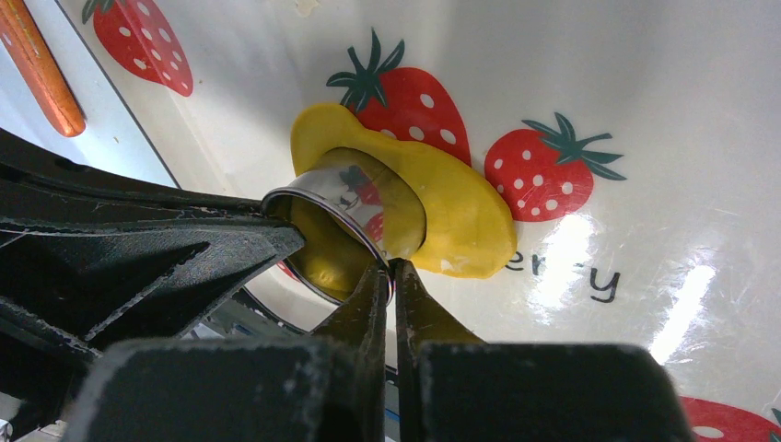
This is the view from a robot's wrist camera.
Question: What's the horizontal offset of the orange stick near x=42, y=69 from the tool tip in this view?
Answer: 8.7 inches to the left

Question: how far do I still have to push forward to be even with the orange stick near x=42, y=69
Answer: 5.9 inches

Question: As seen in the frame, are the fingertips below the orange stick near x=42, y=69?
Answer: yes

